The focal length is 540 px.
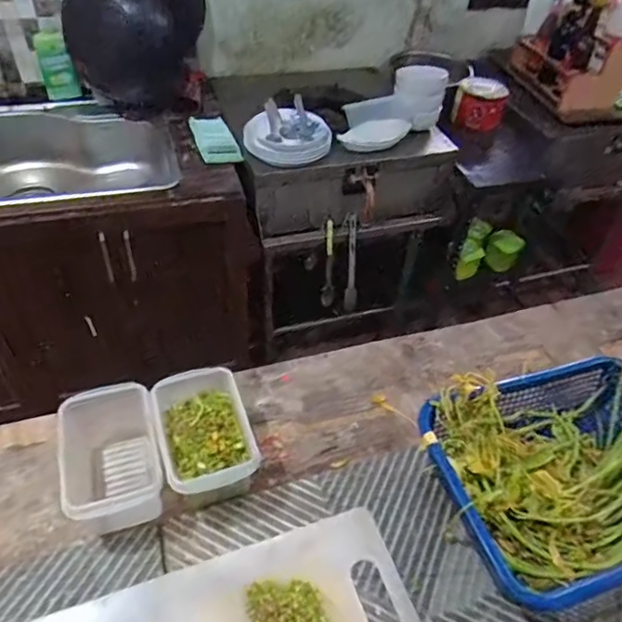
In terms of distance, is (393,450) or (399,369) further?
(399,369)

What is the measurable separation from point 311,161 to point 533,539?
1.02 m

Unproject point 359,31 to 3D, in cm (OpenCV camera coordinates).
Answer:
(14.8, -84.9, 162.2)

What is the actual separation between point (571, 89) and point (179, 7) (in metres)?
1.04

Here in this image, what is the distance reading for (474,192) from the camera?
4.596 feet

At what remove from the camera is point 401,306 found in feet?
5.71

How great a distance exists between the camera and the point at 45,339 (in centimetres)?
141.7

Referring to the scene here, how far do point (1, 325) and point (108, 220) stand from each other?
38.5 cm

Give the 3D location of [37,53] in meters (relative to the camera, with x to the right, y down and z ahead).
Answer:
(-0.749, -0.706, 1.466)

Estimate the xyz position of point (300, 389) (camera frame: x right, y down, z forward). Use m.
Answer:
(-0.016, 0.118, 0.804)

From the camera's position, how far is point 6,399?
1.49 metres

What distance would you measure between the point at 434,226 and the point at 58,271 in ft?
3.32

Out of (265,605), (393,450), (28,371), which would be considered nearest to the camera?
(265,605)

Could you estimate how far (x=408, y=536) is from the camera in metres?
0.65

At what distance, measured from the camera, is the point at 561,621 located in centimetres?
59.4

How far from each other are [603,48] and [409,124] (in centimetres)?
50.9

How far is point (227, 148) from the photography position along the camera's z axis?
1.39m

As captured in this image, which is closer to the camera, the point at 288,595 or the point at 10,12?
the point at 288,595

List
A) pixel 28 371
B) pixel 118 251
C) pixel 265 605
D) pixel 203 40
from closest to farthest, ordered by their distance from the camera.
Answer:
pixel 265 605
pixel 118 251
pixel 28 371
pixel 203 40

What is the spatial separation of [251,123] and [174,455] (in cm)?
97.9

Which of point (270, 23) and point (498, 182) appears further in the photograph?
point (270, 23)

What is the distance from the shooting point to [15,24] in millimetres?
1424

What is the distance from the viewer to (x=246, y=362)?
1.61m
